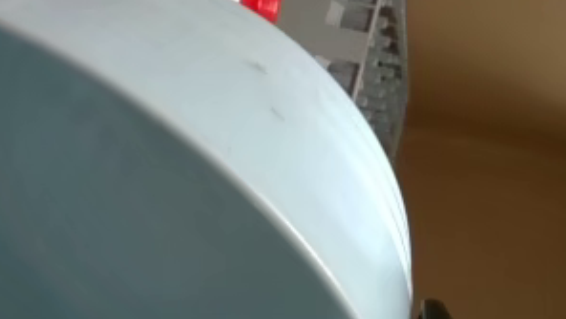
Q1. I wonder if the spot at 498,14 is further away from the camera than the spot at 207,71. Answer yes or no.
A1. Yes

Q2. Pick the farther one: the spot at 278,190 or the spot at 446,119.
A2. spot at 446,119

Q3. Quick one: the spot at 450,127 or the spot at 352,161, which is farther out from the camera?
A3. spot at 450,127

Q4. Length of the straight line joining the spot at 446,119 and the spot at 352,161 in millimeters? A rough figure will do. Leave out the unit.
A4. 1111

